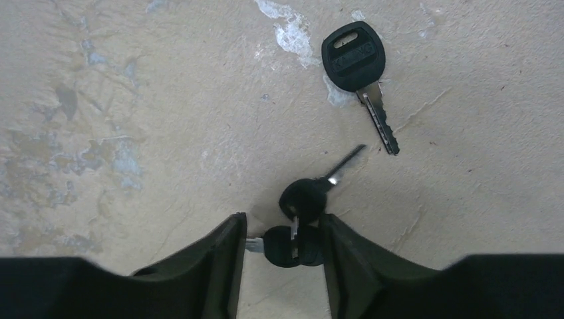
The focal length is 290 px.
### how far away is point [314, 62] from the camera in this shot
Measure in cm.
14

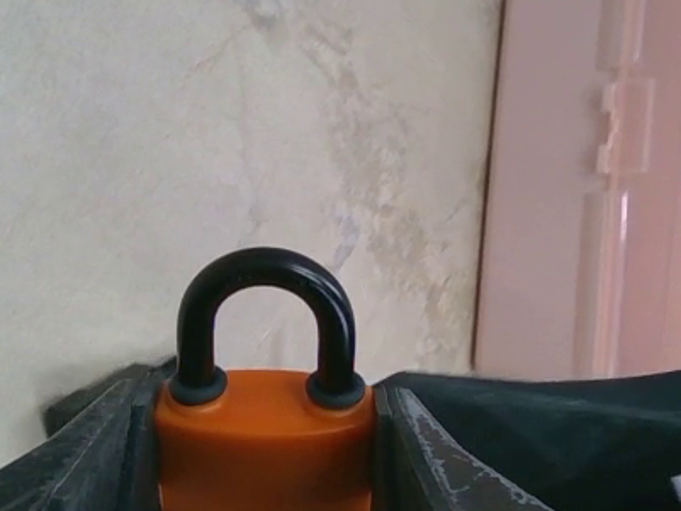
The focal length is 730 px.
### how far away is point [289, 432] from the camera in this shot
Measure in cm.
13

